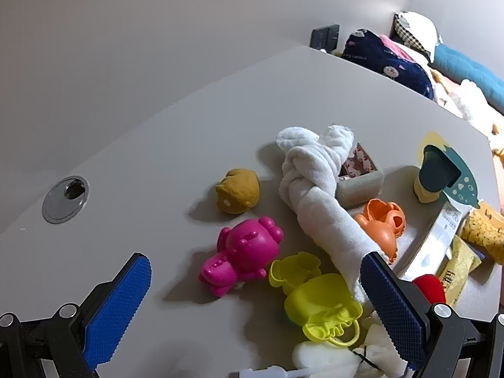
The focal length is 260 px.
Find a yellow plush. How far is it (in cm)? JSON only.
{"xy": [238, 192], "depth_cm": 21.1}
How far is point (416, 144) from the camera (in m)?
0.328
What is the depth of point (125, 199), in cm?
23.2
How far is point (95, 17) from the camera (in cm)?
17.8
